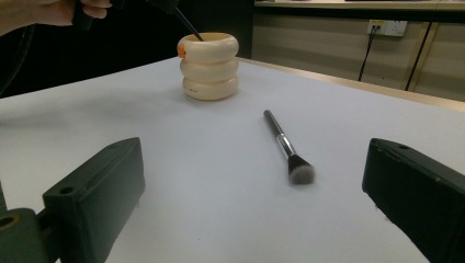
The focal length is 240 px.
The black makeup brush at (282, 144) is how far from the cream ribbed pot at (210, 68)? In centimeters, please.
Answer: Best guess: 18.0 centimeters.
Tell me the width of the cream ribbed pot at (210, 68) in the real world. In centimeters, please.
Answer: I'd estimate 9.8 centimeters.
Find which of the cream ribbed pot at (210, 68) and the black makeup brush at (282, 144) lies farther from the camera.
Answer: the cream ribbed pot
